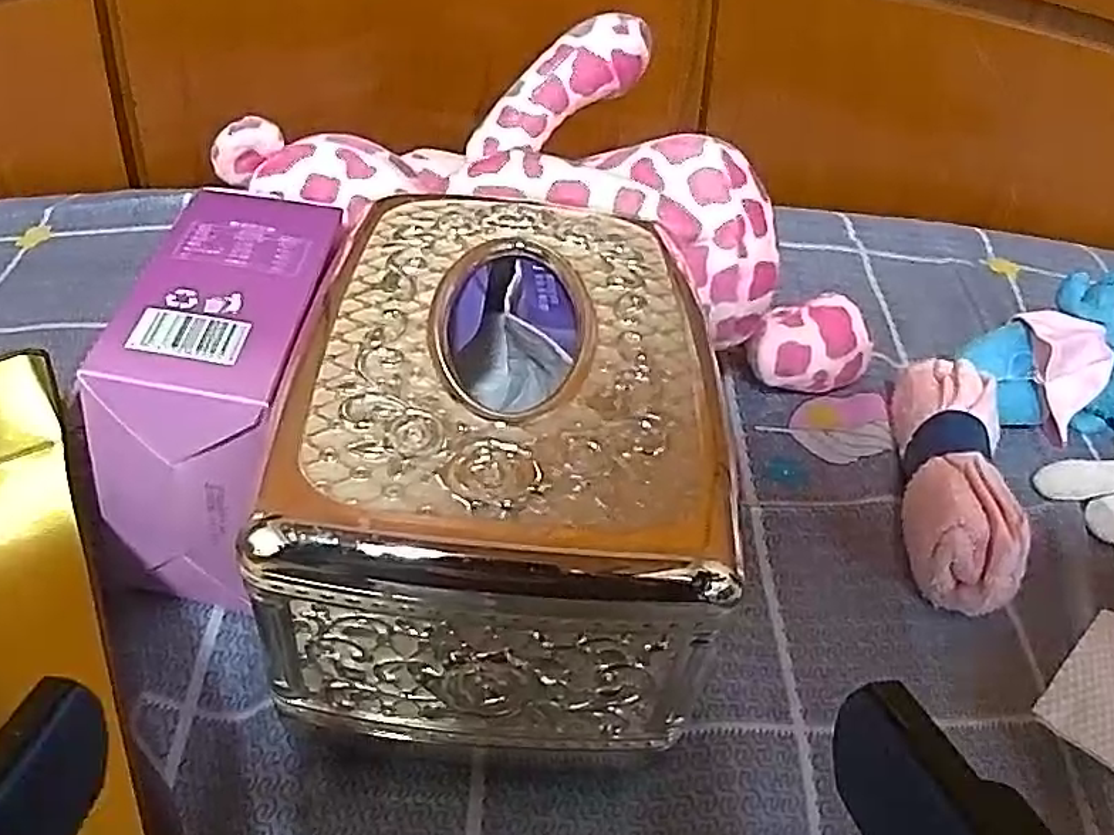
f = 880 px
The purple carton located at (179, 381) would linger in the frame longest under a pan in which direction, left or right? Format: JSON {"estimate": "left"}
To push the purple carton located at (179, 381) aside, should the gripper travel along the right or left part of the frame? Format: JSON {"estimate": "left"}
